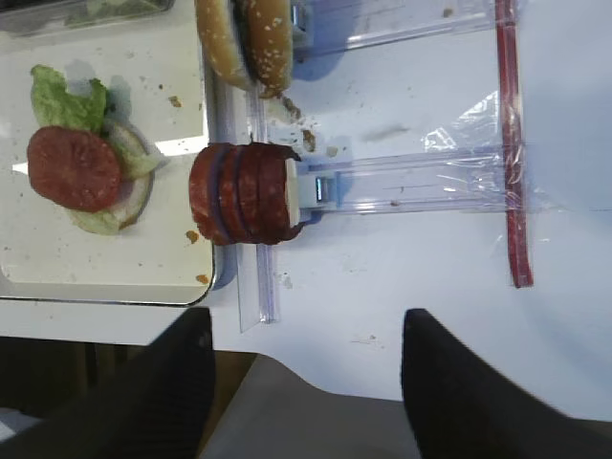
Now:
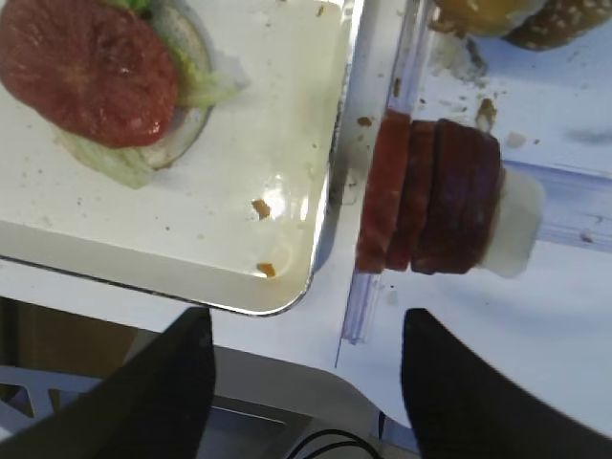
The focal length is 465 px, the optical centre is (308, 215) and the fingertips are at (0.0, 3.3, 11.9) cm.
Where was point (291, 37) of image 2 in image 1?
[187, 126]
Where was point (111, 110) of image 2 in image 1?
[87, 189]
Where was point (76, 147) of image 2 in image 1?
[77, 219]
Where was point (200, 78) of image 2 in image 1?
[132, 160]
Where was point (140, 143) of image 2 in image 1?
[104, 205]
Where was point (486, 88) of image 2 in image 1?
[304, 124]
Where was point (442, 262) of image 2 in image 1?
[263, 226]
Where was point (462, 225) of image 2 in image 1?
[259, 196]
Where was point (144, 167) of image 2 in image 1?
[114, 222]
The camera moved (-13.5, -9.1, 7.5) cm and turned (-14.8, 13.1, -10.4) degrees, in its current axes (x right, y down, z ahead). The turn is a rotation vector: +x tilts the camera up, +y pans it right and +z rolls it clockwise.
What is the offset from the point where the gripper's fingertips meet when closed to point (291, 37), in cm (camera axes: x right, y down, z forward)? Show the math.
Match in image 1: (187, 126)
Lens distortion: small
With the camera's turn undone = (187, 126) rotated by (14.8, -13.1, 10.4) degrees = (79, -60)
Shift in x = 79 − 291 = -212 px
Pixels from centre = 79 − 308 = -229 px
Depth = (focal length × move right − pixels from centre × move ahead) / shift = (465 × (-13.5) − (-229) × 7.5) / (-212) = (-6277.5 − (-1717.5)) / (-212) = -4560 / (-212) = 21.5 cm
Right of the camera = (x − centre x) × depth / focal length = (291 − 308) × 21.5 / 465 = -0.8 cm
Down from the camera = (y − centre y) × depth / focal length = (37 − 215) × 21.5 / 465 = -8.2 cm
Offset = (right, down, depth) − fingertips = (-0.8, -8.2, 21.5) − (0.0, 3.3, 11.9) = (-0.8, -11.5, 9.6) cm
Would the fingertips close on that exact spot? no
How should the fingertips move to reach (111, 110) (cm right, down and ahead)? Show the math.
Match in image 1: (87, 189)
Lens distortion: small
With the camera's turn undone = (87, 189) rotated by (14.8, -13.1, 10.4) degrees = (-61, -12)
Shift in x = -61 − 111 = -172 px
Pixels from centre = -61 − 308 = -369 px
Depth = (focal length × move right − pixels from centre × move ahead) / shift = (465 × (-13.5) − (-369) × 7.5) / (-172) = (-6277.5 − (-2767.5)) / (-172) = -3510 / (-172) = 20.4 cm
Right of the camera = (x − centre x) × depth / focal length = (111 − 308) × 20.4 / 465 = -8.6 cm
Down from the camera = (y − centre y) × depth / focal length = (110 − 215) × 20.4 / 465 = -4.6 cm
Offset = (right, down, depth) − fingertips = (-8.6, -4.6, 20.4) − (0.0, 3.3, 11.9) = (-8.6, -7.9, 8.5) cm
Would the fingertips close on that exact spot? no
